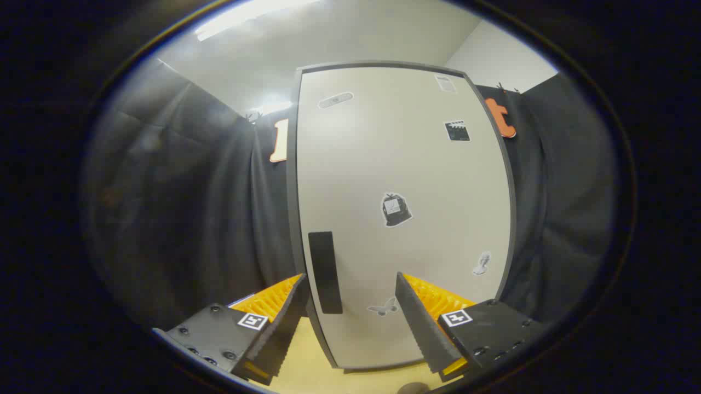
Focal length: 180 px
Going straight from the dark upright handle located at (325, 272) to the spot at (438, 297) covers 16 centimeters.
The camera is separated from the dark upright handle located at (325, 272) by 22 centimeters.
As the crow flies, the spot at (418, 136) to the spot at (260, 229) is 83 centimeters.
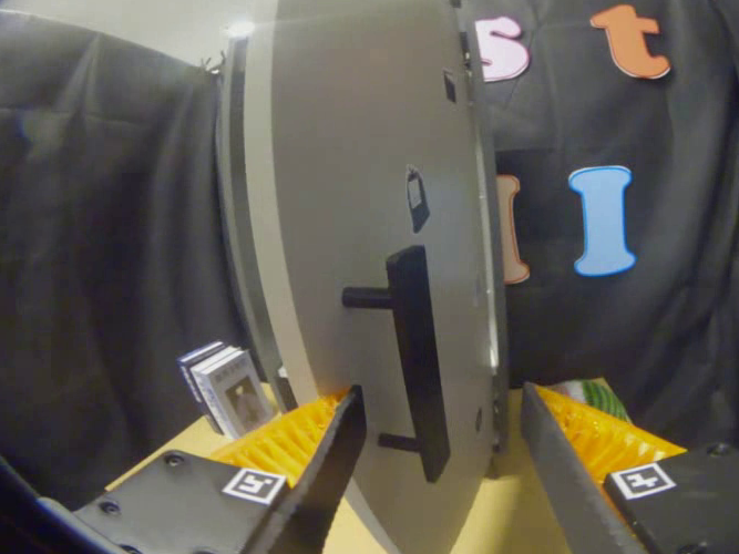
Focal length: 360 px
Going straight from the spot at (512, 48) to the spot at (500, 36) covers 5 centimeters.
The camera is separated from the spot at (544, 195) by 80 centimeters.
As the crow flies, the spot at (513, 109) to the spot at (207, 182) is 93 centimeters.
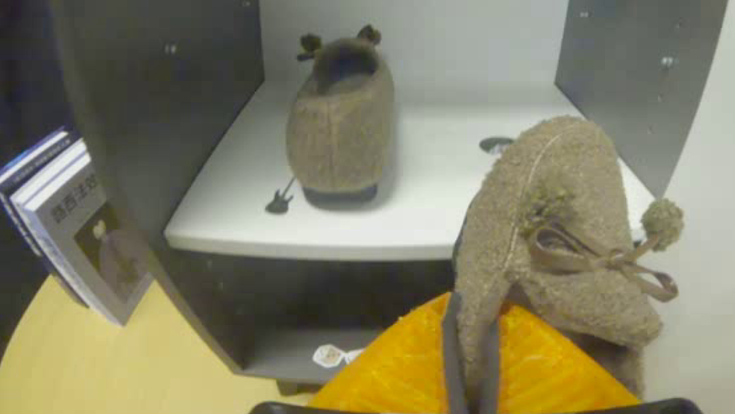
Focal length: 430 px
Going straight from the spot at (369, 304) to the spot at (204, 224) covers 23 centimeters.
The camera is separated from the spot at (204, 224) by 26 centimeters.
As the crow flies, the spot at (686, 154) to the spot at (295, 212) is 25 centimeters.
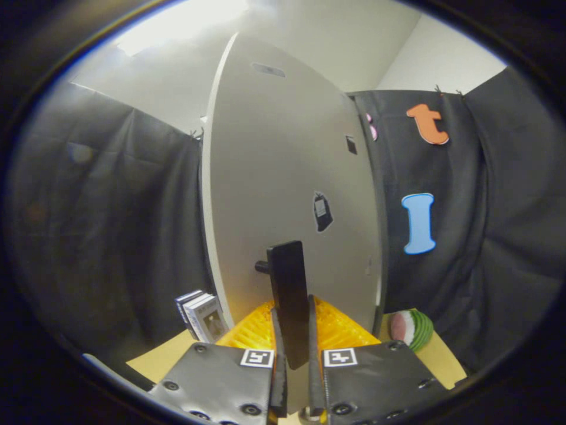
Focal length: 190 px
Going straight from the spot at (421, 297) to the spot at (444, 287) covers 14 centimeters.
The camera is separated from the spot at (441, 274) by 66 centimeters.
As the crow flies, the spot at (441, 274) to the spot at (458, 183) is 51 centimeters.
